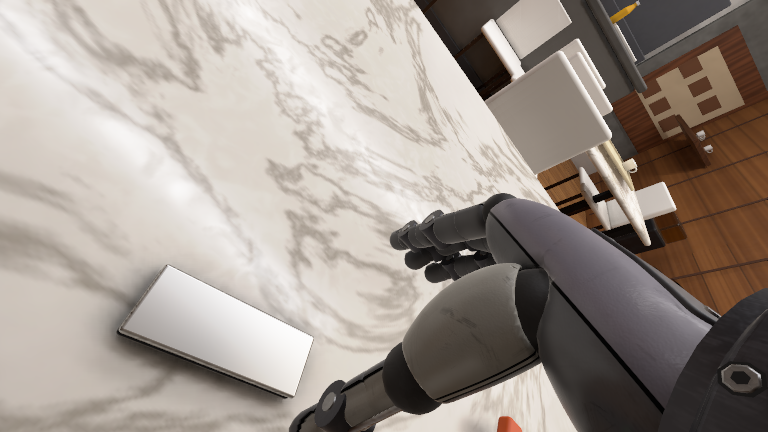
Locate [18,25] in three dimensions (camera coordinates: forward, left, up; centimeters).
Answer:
(24.3, 26.4, 13.8)

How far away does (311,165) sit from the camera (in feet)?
1.27

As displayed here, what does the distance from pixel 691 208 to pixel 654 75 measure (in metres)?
1.81

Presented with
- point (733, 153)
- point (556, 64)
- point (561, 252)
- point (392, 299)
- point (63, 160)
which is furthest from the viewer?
point (733, 153)

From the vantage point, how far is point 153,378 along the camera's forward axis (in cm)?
22.0

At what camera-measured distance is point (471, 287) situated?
80 mm

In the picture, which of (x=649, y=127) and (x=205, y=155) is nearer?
(x=205, y=155)

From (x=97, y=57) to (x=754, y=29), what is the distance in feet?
18.59

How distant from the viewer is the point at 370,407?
0.10 m

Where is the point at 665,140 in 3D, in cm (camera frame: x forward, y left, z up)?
(445.5, -372.0, 99.8)

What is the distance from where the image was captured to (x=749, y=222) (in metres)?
2.88

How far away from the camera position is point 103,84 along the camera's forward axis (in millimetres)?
267

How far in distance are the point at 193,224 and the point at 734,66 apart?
567.6 cm

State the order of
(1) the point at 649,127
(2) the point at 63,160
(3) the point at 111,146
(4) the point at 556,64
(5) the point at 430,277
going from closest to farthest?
(5) the point at 430,277
(2) the point at 63,160
(3) the point at 111,146
(4) the point at 556,64
(1) the point at 649,127

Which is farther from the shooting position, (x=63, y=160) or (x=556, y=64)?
(x=556, y=64)

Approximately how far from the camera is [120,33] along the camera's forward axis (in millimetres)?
293

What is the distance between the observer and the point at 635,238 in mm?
3002

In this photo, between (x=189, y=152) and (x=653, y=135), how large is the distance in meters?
5.71

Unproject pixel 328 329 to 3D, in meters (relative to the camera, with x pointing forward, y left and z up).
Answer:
(0.321, 0.053, -0.108)

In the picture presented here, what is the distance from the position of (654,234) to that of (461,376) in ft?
12.05

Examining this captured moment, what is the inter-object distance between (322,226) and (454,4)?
317.0 centimetres

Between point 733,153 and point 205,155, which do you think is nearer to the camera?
point 205,155

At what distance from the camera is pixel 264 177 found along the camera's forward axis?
1.106 ft
